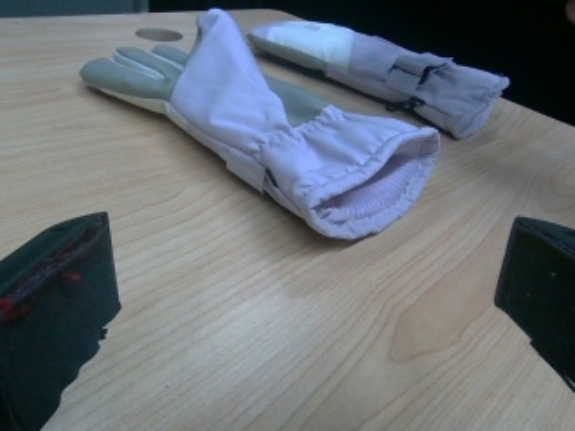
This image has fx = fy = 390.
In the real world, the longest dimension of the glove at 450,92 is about 0.236m.
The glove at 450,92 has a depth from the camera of 0.311m.
